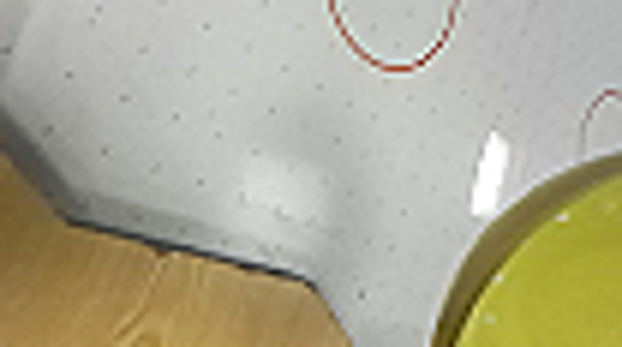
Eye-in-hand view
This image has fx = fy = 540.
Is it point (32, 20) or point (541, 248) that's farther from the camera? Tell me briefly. Point (32, 20) sits farther back.
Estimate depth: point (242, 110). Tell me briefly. 28.6 centimetres from the camera.
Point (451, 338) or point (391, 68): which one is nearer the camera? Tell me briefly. Point (451, 338) is nearer.
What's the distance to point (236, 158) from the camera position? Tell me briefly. That's 28.7 centimetres.
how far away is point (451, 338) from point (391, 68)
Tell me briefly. Best guess: 22.8 centimetres.
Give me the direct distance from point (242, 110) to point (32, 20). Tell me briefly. About 10.3 centimetres apart.
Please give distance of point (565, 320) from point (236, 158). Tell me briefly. roughly 17.3 centimetres
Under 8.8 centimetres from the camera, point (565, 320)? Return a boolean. False
